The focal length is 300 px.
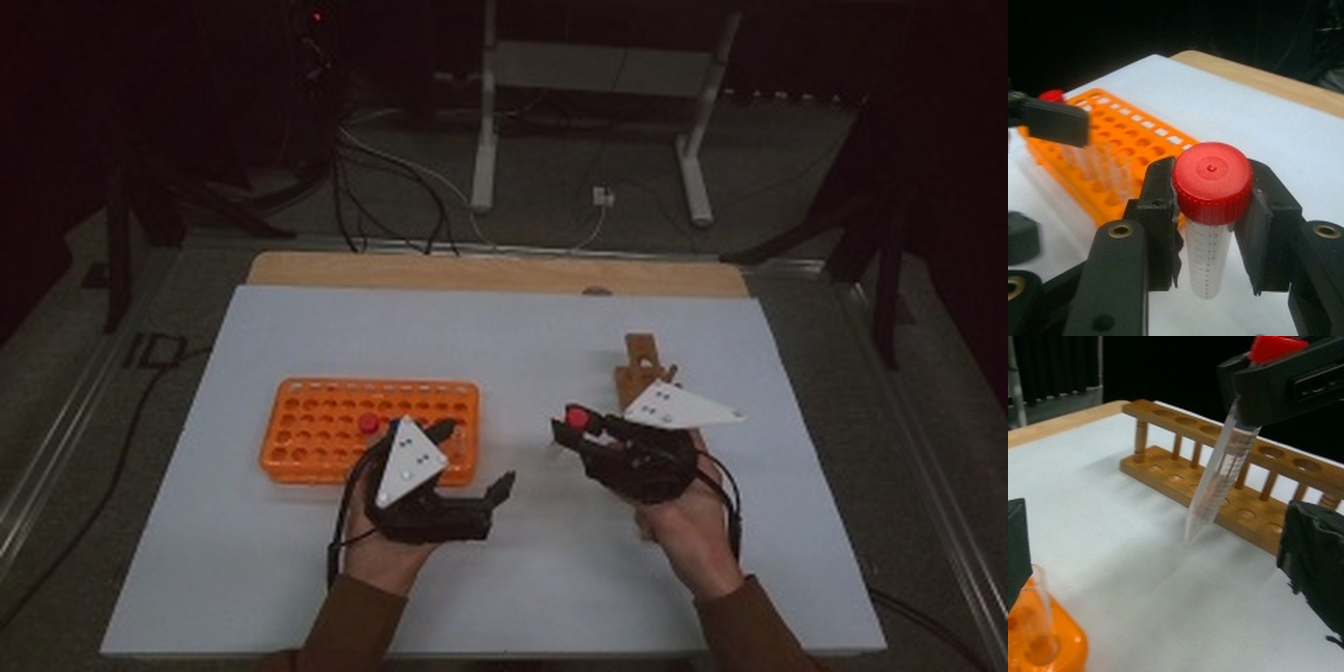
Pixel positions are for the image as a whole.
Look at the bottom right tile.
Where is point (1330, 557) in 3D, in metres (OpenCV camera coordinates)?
(0.037, 0.013, 0.081)

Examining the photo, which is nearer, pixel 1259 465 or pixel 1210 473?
pixel 1210 473

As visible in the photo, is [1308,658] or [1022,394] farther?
[1022,394]

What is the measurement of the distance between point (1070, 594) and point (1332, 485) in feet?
0.704

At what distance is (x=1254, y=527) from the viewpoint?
12.13 inches

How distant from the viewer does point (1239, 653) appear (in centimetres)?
21.6

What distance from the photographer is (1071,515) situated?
302mm

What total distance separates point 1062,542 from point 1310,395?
8.90 inches

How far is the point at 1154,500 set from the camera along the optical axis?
1.130ft

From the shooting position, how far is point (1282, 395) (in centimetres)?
12.7

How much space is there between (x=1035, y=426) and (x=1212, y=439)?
1.190ft

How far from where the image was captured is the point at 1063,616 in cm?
16.2

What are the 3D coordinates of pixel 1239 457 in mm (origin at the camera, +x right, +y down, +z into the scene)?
(30, -23, 155)

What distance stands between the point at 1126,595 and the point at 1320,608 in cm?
17.6

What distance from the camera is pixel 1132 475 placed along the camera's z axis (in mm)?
375

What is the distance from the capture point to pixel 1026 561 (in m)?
0.088

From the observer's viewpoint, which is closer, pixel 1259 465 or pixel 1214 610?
pixel 1214 610
